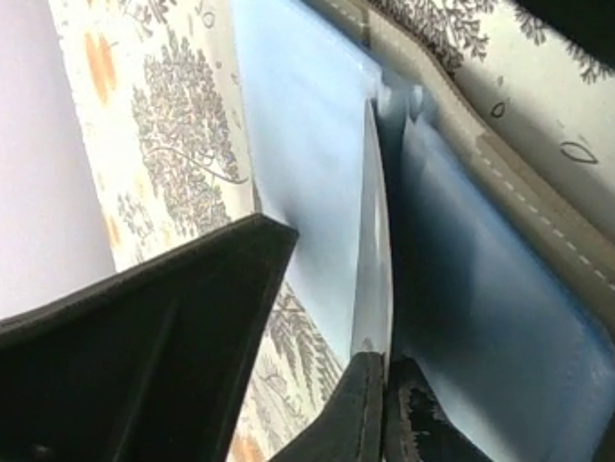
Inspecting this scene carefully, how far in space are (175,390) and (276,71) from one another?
0.267 ft

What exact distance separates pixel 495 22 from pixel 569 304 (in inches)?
1.83

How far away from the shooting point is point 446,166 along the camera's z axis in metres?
0.133

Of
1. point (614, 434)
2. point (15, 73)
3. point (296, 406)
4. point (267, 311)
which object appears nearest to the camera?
point (614, 434)

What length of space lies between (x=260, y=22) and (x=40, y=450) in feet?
0.362

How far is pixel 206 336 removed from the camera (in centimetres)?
20.0

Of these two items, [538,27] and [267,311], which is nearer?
[538,27]

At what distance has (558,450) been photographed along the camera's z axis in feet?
0.394

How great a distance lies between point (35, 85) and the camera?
60.6 cm

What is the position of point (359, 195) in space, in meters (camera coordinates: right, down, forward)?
(0.011, -0.007, 0.166)

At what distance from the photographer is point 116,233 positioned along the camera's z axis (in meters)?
0.560

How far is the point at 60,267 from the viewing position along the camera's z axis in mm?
651

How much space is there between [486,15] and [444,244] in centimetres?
3.9

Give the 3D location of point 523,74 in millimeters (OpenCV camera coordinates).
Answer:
(34, -24, 121)

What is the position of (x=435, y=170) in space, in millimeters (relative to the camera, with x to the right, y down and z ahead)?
(23, -10, 135)

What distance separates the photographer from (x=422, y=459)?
0.090 metres

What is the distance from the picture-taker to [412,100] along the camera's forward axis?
143mm

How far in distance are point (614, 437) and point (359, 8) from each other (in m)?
0.094

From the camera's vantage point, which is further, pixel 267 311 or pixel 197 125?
pixel 197 125

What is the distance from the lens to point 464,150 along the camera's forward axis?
0.132 m

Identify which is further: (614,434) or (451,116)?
(451,116)

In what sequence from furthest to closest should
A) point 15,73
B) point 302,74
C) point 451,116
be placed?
1. point 15,73
2. point 302,74
3. point 451,116

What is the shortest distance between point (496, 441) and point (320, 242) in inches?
2.98
